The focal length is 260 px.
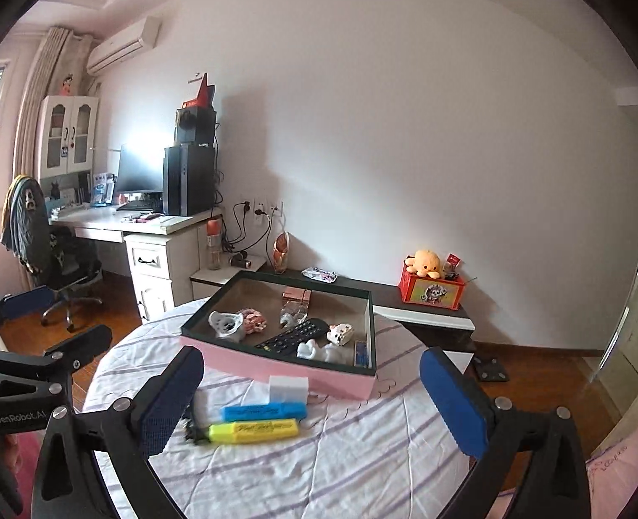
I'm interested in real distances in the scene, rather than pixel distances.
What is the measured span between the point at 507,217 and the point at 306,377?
1.54 metres

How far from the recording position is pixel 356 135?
1.26 meters

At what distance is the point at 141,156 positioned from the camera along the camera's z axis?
4.192 ft

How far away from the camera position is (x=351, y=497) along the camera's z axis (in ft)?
0.56

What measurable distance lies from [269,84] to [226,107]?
291 millimetres

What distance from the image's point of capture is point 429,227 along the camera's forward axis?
1.34m

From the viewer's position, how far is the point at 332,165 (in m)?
1.32

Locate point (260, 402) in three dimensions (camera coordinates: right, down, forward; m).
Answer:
(-0.073, 0.180, 0.287)

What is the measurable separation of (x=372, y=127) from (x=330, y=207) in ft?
1.64

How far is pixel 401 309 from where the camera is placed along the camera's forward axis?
3.936ft

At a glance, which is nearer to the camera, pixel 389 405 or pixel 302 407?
pixel 302 407

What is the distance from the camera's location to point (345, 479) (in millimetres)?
193

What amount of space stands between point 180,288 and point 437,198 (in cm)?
141.7

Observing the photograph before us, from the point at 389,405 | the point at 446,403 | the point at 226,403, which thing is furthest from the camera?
the point at 389,405

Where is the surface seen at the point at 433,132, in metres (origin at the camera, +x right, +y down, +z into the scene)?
(0.622, -0.694, 1.190)

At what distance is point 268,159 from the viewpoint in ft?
4.44

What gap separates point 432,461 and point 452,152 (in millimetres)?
1425

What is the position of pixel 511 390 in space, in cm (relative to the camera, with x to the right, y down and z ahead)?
(121.7, 78.8, 112.7)

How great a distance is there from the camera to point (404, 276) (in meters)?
1.36

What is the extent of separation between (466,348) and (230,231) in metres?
1.48

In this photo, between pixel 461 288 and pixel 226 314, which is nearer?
pixel 226 314

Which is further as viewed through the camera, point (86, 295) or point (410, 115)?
point (86, 295)

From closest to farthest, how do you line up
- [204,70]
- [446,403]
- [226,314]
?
[446,403]
[226,314]
[204,70]
